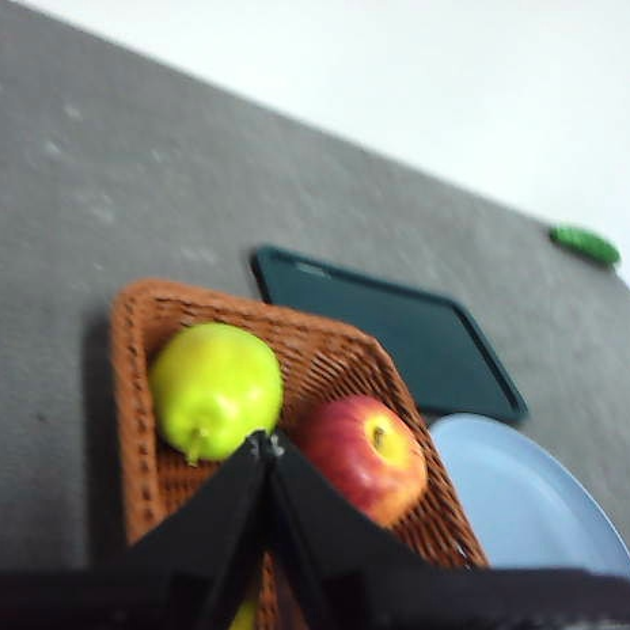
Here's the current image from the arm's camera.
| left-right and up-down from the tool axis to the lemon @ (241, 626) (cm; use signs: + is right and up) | [-0.4, -0.6] |
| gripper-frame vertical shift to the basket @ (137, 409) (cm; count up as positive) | -6.1 |
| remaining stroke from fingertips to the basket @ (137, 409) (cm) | 13.4 |
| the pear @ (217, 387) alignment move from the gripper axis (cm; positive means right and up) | [-2.3, -5.9] |
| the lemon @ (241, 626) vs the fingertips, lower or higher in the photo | lower |
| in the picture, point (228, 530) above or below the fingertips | below |
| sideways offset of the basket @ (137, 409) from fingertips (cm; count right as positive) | -5.8 |
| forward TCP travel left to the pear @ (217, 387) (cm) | 15.1 |
